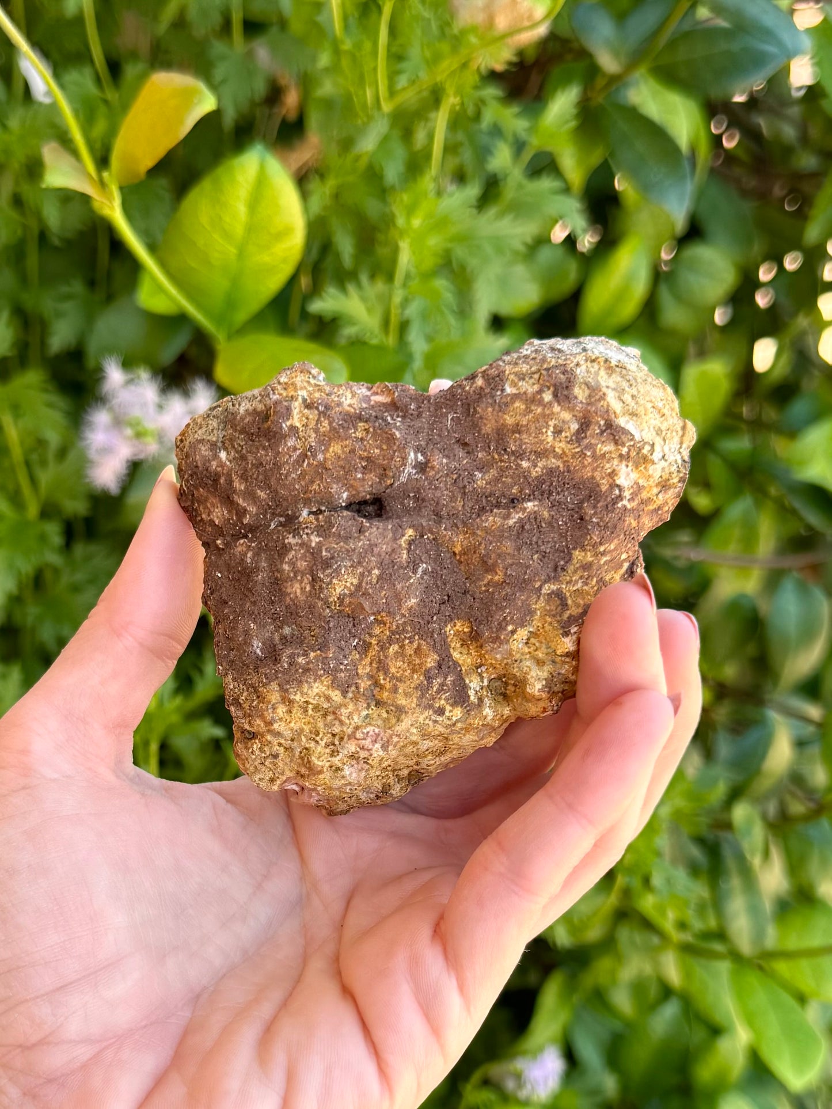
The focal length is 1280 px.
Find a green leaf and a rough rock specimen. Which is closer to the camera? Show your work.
Green leaf: at (234, 239), depth ~ 33.1 cm
Rough rock specimen: at (416, 553), depth ~ 28.2 cm
Comparison: 28.2 < 33.1
Closer: rough rock specimen
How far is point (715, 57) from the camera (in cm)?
37.3
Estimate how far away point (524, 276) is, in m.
0.387
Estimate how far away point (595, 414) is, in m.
0.277
